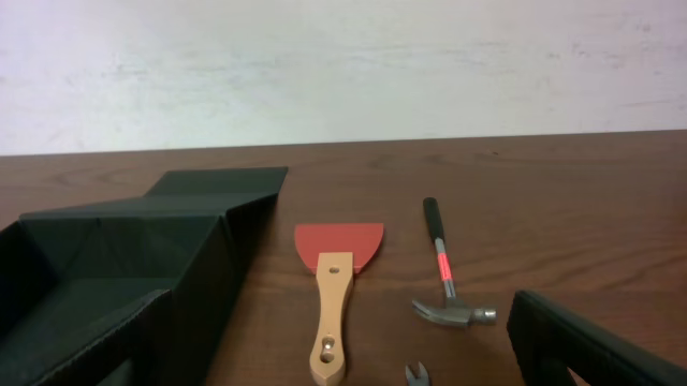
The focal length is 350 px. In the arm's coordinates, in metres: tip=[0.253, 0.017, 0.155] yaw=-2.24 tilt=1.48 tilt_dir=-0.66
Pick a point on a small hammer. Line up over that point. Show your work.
Small hammer: at (446, 281)
Going straight down, the gripper lands: below the image
Offset right in the image ≈ 0.079 m
Offset up in the image ≈ 0.168 m
Image right, in the arm's axes = (cos(yaw), sin(yaw)) = (cos(-2.24), sin(-2.24)) = (-0.620, -0.784)
Image up, in the arm's axes = (-sin(yaw), cos(yaw)) = (0.784, -0.620)
Move = offset right × image right + offset up × image up = 0.079 × (-0.620, -0.784) + 0.168 × (0.784, -0.620) = (0.083, -0.166) m
New position = tip + move = (0.253, 0.017) + (0.083, -0.166) = (0.336, -0.149) m
Distance to move = √(0.083² + (-0.166)²) = 0.186 m
Lined up before the move (within 0.02 m)? 0.186 ≥ 0.02, so no
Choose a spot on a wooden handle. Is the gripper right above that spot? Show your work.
Wooden handle: at (335, 290)
Going straight down, the gripper lands: below the image
Offset right in the image ≈ -0.020 m
Offset up in the image ≈ 0.154 m
Image right, in the arm's axes = (cos(yaw), sin(yaw)) = (cos(-2.24), sin(-2.24)) = (-0.620, -0.784)
Image up, in the arm's axes = (-sin(yaw), cos(yaw)) = (0.784, -0.620)
Move = offset right × image right + offset up × image up = -0.020 × (-0.620, -0.784) + 0.154 × (0.784, -0.620) = (0.133, -0.080) m
New position = tip + move = (0.253, 0.017) + (0.133, -0.080) = (0.386, -0.063) m
Distance to move = √(0.133² + (-0.080)²) = 0.155 m
Lined up (within 0.02 m)? 0.155 ≥ 0.02, so no
